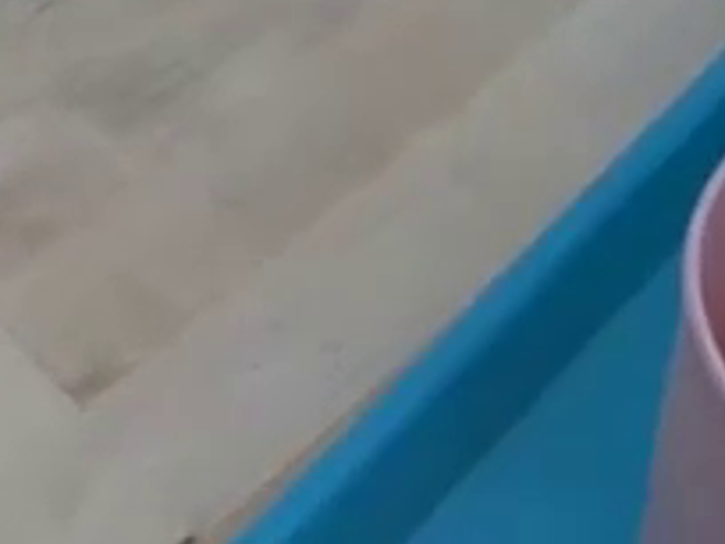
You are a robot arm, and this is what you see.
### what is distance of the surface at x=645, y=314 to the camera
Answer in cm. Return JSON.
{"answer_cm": 29.9}

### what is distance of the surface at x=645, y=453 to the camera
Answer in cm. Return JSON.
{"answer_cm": 27.6}

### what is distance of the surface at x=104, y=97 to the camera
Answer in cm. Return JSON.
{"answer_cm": 34.8}

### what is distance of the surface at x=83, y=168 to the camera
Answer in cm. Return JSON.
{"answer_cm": 33.2}

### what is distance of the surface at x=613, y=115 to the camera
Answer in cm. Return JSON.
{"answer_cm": 34.2}

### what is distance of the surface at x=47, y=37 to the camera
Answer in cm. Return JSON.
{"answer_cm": 36.4}

